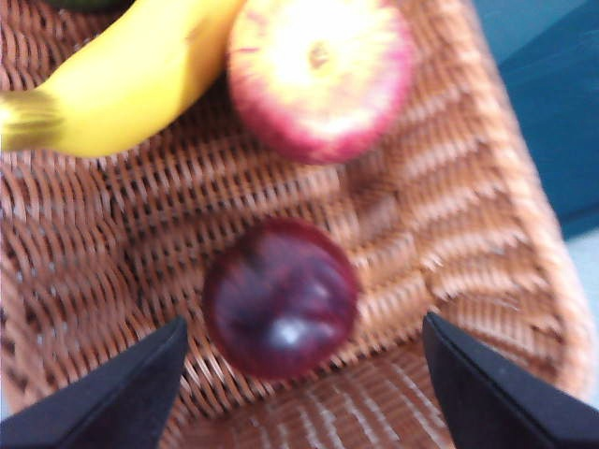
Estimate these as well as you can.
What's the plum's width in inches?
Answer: 2 inches.
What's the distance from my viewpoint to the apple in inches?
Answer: 6 inches.
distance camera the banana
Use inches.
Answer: 6 inches.
